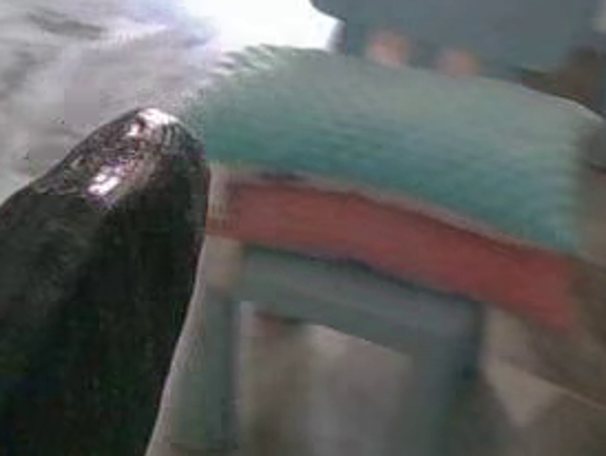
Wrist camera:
Looking at this photo, what's the depth of point column 40, row 415?
Answer:
about 70 mm
How far away from the viewer does point column 330, row 52 sit?
Answer:
about 1095 mm
Which is the more faraway one, point column 498, row 257 or point column 178, row 322?
Answer:
point column 498, row 257
please estimate depth for point column 410, row 160
Answer:
about 925 mm
What's the distance to point column 445, row 315 from the camera position?
Answer:
about 974 mm
What's the camera depth reading for point column 326, row 288?
Answer:
about 996 mm
If I drew a straight line from point column 330, row 52 to point column 178, row 322, how long would it be?
Answer:
about 1020 mm
